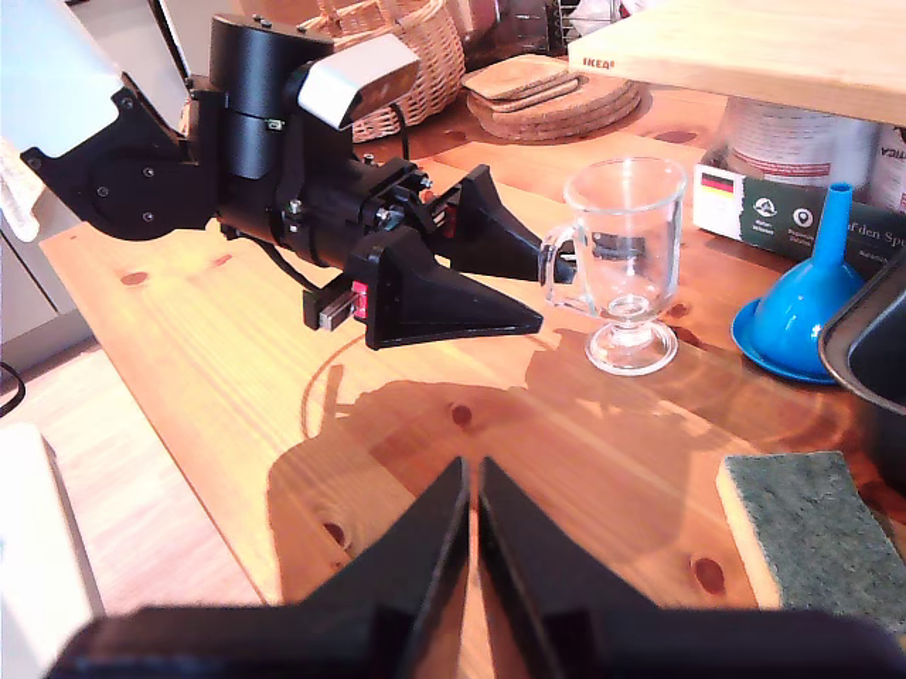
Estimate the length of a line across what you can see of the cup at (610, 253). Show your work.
Actual size ≈ 12.8 cm
Edges: (604, 370), (616, 161)
Apparent size = sqrt((616 - 604)^2 + (370 - 161)^2) = 209 px
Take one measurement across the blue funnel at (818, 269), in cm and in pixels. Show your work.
Actual size ≈ 10.4 cm
Edges: (782, 369), (849, 185)
Apparent size = sqrt((849 - 782)^2 + (369 - 185)^2) = 196 px
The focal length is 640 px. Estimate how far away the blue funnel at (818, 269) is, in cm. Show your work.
Depth = focal length * actual size / apparent size = 640 * 10.4 / 196 = 34.0 cm
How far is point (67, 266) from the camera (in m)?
0.721
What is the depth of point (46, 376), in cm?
231.6
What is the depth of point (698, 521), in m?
0.310
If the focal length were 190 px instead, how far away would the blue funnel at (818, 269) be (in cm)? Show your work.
Depth = focal length * actual size / apparent size = 190 * 10.4 / 196 = 10.1 cm
